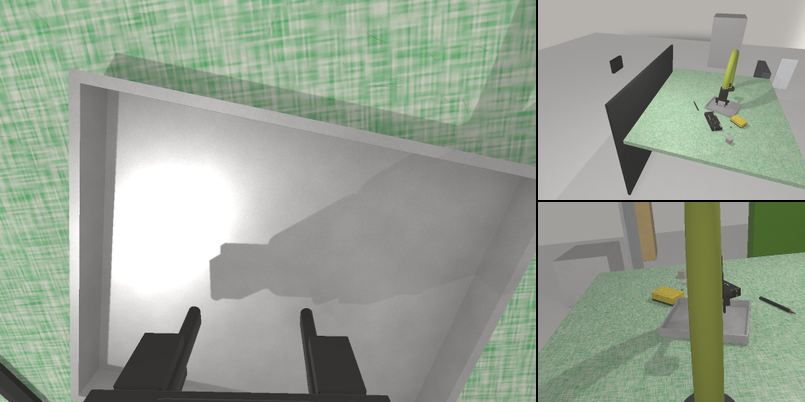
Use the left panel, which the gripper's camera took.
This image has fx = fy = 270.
So how far away from us is the tray seen at (282,243) in this picture? Answer in a sentence.
The depth is 14.0 cm.
From the camera, how far is the point at (332,198)? Tell me briefly.
Depth: 13.2 cm.
What distance separates the point at (336,168) from the camera? Answer in a sentence.
That's 12.8 cm.
Between the tray seen at (282,243) and the point at (285,182), what's the distance? Tell me briefly.
About 3.3 cm, straight-line.
